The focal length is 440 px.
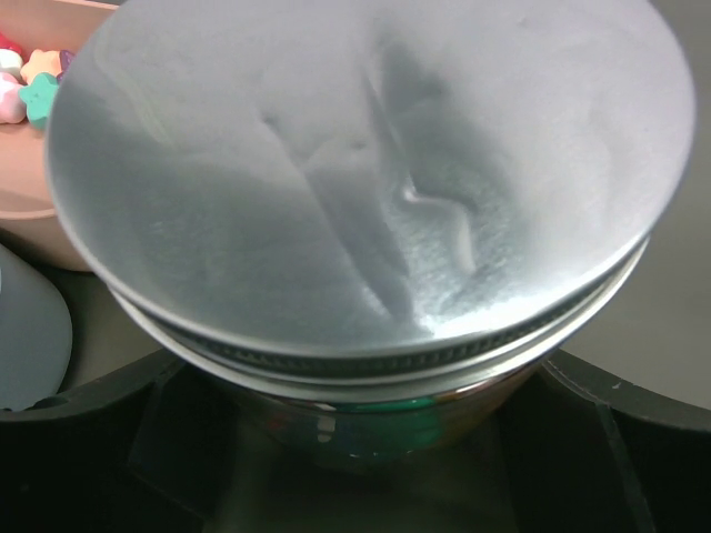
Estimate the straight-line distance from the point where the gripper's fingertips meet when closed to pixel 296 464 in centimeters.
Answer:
5.0

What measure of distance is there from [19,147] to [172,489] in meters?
0.14

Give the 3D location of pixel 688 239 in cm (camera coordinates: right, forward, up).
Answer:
(11.4, 15.0, 1.0)

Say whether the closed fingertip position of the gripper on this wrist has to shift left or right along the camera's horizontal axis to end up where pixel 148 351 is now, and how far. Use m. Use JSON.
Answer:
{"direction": "left", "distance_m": 0.067}

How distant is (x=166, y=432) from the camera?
8.7 cm

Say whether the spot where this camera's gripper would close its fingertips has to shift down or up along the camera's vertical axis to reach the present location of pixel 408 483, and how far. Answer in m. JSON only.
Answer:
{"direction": "down", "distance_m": 0.040}

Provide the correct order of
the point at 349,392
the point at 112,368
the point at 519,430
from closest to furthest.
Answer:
the point at 349,392 → the point at 519,430 → the point at 112,368

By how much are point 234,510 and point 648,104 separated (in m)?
0.13

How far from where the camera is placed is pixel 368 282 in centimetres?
5.5

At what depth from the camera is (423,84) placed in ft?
0.23

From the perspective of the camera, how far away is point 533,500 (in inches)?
3.98

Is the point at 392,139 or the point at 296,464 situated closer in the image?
the point at 392,139

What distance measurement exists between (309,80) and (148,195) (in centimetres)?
3.2

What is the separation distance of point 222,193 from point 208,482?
0.08 meters

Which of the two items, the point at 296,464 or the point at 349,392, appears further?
the point at 296,464

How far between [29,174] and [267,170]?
140 mm

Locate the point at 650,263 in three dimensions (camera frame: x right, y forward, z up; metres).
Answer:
(0.098, 0.146, 0.001)

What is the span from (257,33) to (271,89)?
0.044 feet

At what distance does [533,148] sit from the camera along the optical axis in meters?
0.06

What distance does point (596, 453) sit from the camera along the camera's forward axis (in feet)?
0.24

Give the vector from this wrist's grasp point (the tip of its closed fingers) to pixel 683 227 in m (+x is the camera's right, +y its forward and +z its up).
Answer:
(0.113, 0.003, 0.033)

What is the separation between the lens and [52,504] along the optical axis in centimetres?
6.0

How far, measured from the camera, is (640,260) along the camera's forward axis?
0.15m

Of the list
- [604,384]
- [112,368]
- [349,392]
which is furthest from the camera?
[112,368]

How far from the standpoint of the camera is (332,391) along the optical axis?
6.1 cm

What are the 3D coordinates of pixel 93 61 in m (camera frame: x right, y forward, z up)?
(-0.044, 0.071, 0.034)
